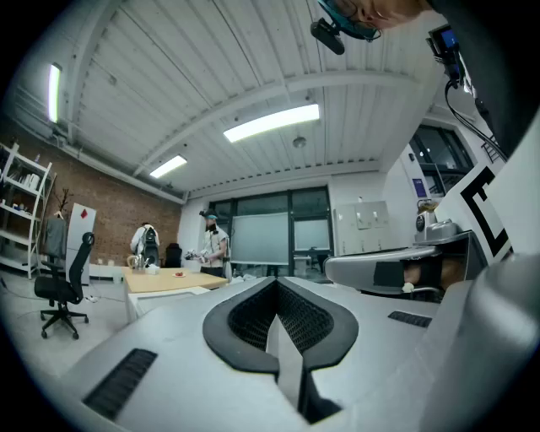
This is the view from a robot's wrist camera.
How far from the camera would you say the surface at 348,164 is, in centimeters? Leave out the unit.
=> 240.1
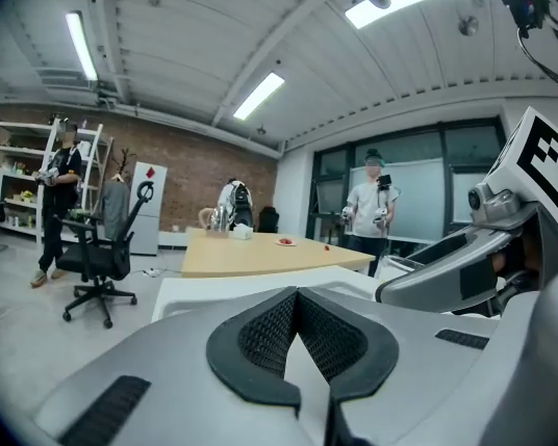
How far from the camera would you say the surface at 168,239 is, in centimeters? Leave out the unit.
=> 278.4
